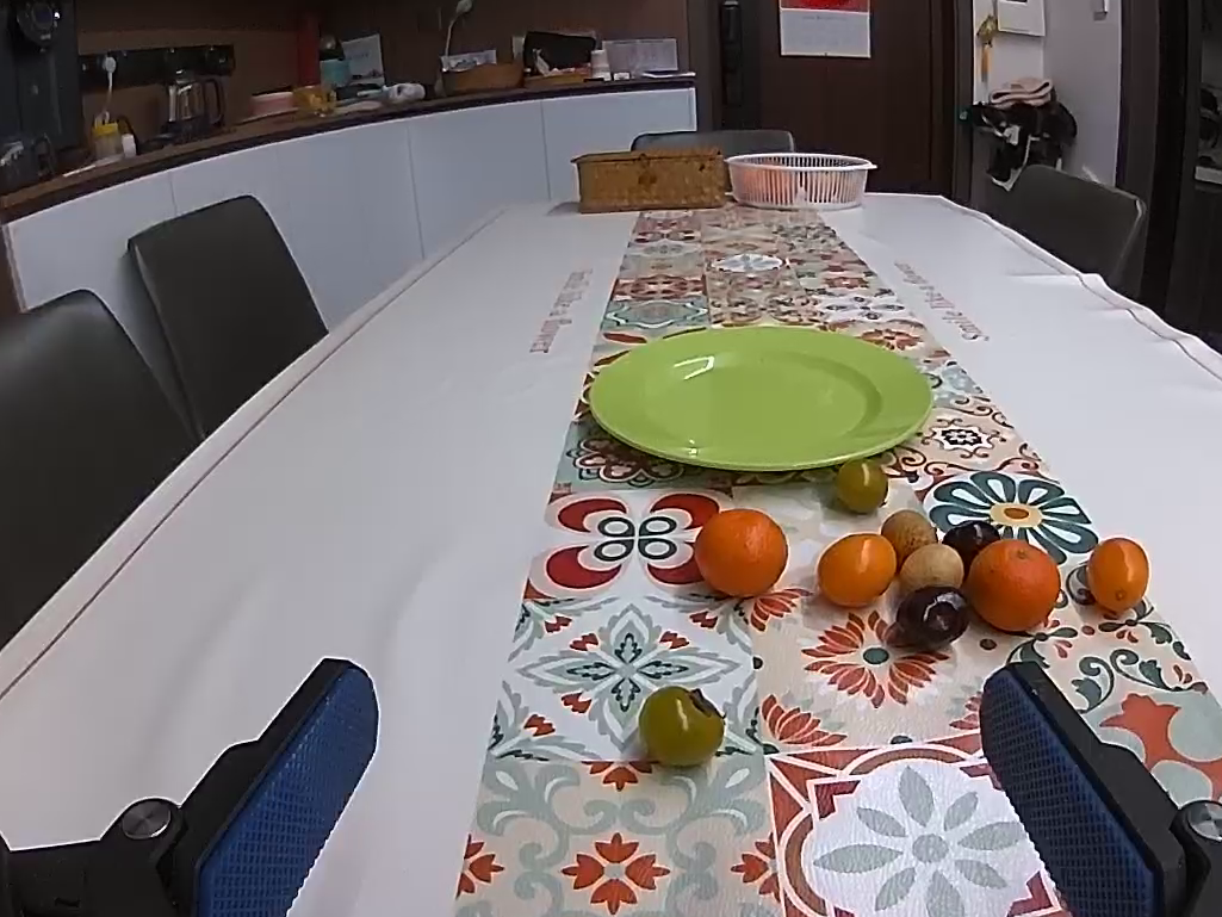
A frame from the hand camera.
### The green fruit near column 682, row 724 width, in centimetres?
2.9cm

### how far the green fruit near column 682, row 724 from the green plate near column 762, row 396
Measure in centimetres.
29.8cm

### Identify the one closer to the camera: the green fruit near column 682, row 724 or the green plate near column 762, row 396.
the green fruit

